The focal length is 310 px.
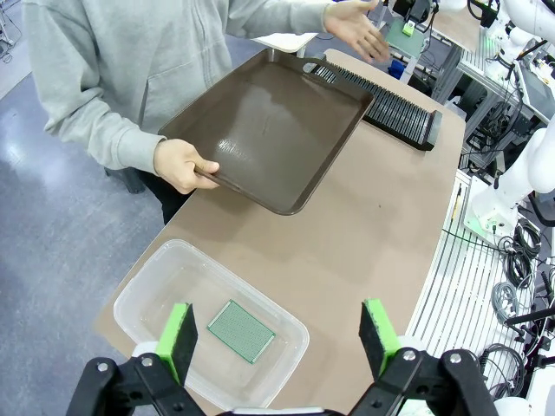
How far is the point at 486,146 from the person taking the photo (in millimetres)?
1940

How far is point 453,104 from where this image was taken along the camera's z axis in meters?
1.983

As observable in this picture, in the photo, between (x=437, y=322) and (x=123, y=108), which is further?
(x=437, y=322)

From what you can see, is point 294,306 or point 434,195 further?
point 434,195

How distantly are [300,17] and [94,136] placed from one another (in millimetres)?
518

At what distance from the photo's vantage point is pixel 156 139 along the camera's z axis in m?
0.516

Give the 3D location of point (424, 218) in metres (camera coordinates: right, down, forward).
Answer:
(0.393, 0.019, 0.779)

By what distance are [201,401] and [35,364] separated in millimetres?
1342

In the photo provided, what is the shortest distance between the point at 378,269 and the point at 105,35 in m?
0.760

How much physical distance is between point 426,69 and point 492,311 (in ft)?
8.503

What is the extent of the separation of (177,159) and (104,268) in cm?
126.1

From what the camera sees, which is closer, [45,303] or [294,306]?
[294,306]

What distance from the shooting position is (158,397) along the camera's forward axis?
84mm

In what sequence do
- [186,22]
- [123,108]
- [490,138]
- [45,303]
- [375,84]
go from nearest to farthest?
[186,22]
[123,108]
[375,84]
[45,303]
[490,138]

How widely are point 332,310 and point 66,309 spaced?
1414 mm

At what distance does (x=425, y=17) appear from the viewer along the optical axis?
0.595m

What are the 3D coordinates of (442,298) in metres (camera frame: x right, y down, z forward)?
(0.492, 0.259, 0.822)

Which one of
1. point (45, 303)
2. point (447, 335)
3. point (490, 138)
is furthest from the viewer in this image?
point (490, 138)

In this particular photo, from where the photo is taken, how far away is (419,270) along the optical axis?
0.708 meters

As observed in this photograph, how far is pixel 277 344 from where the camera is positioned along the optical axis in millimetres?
596

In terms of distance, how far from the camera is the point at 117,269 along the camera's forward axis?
1460mm

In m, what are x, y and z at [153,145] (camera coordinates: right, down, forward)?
(-0.216, -0.116, 0.508)

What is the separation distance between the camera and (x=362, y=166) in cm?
82.8
